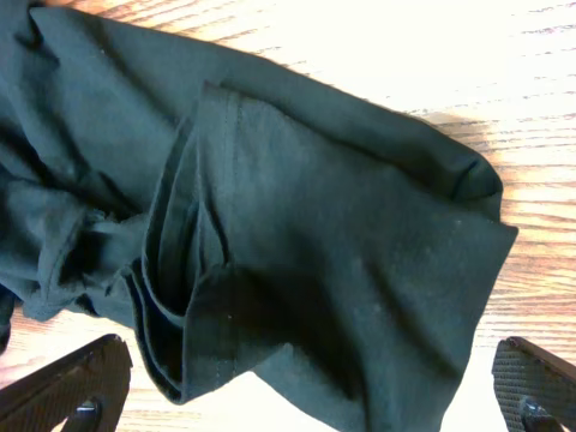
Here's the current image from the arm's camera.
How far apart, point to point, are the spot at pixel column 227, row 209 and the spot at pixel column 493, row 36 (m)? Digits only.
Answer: 0.156
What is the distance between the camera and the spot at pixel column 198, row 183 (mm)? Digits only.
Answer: 221
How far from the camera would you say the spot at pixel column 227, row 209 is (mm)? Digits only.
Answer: 221
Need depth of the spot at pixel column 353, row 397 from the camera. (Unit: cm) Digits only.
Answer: 21.4
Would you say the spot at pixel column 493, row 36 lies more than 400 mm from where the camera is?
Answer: No.
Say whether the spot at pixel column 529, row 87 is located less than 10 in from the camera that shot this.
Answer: Yes.
